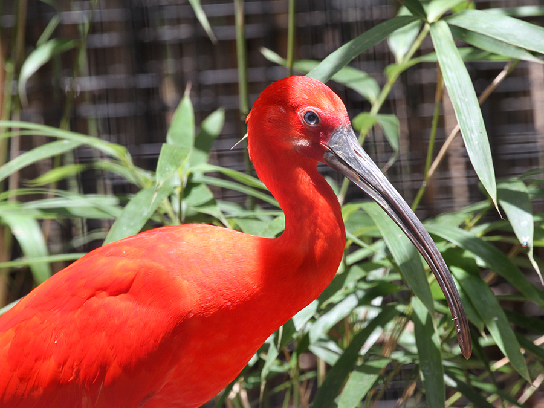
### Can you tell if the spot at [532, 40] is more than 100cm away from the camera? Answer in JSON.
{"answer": false}

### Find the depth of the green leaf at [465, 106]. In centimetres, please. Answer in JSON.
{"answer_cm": 50.6}

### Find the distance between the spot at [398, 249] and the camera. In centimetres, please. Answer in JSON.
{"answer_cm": 52.7}

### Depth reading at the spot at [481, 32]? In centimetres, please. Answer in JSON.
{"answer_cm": 53.5}

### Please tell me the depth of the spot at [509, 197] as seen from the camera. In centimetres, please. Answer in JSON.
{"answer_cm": 55.3}

